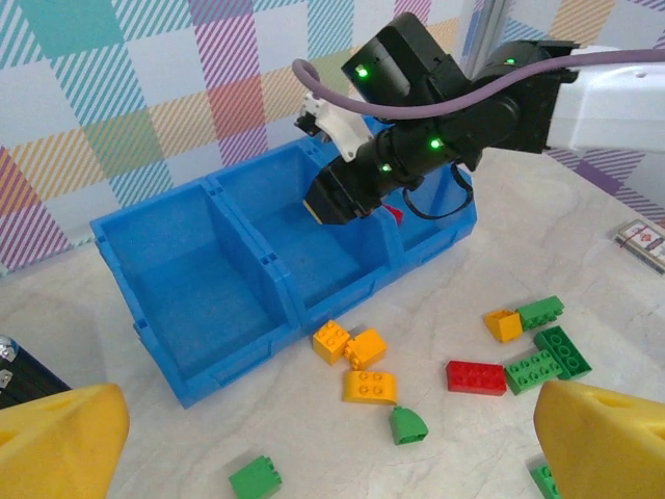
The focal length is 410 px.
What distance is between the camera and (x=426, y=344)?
52.4 cm

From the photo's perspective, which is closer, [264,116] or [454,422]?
[454,422]

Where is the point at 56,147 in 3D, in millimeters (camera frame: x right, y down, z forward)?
(-351, -135, 524)

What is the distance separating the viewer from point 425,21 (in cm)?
75.1

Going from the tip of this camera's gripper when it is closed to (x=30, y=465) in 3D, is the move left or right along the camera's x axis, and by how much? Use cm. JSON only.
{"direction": "left", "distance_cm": 4.8}

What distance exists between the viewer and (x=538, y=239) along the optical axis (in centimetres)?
64.7

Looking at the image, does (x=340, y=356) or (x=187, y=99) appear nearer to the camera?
(x=340, y=356)

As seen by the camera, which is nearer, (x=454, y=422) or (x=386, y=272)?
(x=454, y=422)

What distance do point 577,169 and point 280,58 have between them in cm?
63.1

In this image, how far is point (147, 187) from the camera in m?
0.638

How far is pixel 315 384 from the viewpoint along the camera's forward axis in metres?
0.487

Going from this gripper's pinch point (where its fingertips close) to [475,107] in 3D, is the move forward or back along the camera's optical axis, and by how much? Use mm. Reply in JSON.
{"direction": "forward", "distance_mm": 196}

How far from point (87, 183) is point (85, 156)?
44 mm

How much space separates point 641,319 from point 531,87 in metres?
0.459

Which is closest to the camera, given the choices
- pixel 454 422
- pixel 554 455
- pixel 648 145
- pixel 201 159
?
pixel 554 455

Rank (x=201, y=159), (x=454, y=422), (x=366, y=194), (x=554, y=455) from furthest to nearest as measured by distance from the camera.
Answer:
(x=201, y=159) > (x=454, y=422) > (x=366, y=194) > (x=554, y=455)

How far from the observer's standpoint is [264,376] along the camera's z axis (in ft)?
1.609

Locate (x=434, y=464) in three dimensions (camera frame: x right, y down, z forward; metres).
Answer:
(0.116, 0.229, 0.435)

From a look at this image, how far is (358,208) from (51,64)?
39.1 centimetres

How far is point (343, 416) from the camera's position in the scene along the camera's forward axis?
0.464m

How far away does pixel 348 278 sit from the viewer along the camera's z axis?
1.914 feet

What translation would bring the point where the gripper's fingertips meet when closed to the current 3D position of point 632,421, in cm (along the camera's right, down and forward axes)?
(5.1, -0.6, -2.4)

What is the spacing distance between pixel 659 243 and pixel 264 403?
63.6 cm

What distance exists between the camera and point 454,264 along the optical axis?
0.608 m

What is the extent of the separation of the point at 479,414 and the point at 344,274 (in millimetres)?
246

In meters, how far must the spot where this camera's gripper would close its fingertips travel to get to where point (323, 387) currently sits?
0.412

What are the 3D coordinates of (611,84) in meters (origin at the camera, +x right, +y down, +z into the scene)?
(0.180, -0.105, 0.255)
